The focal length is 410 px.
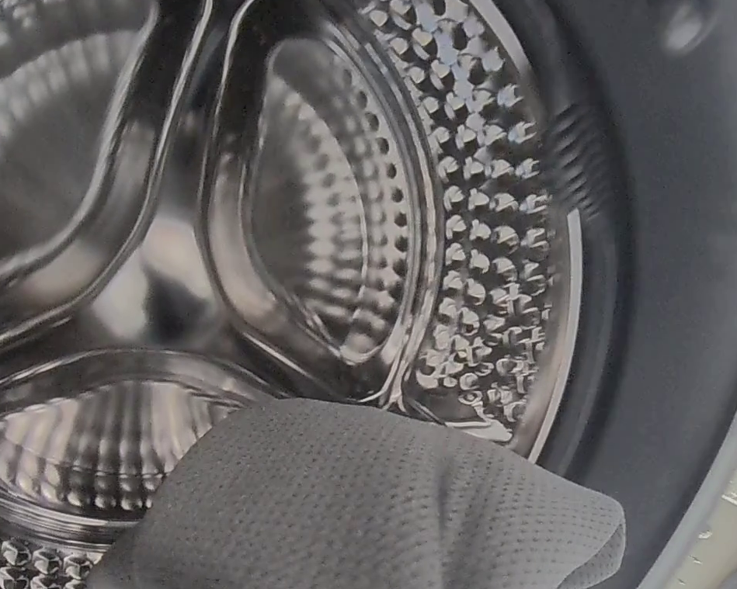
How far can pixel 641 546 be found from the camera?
0.12 meters

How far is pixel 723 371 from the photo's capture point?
0.325ft

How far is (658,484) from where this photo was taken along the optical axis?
11.7 centimetres

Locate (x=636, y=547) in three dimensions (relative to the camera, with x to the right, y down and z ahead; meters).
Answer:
(0.104, 0.097, 0.120)

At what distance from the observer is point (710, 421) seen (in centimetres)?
10.3

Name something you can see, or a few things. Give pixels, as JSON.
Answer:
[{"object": "drum", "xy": [106, 140]}]

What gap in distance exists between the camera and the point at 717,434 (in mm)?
101

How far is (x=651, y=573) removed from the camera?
11.3cm

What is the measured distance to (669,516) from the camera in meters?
0.11

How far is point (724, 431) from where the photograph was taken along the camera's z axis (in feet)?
0.33
